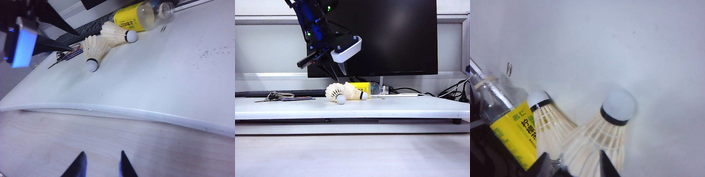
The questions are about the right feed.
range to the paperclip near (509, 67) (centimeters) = 24
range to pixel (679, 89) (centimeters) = 12
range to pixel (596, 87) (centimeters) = 16
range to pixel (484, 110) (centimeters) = 22
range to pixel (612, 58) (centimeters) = 14
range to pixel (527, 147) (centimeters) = 22
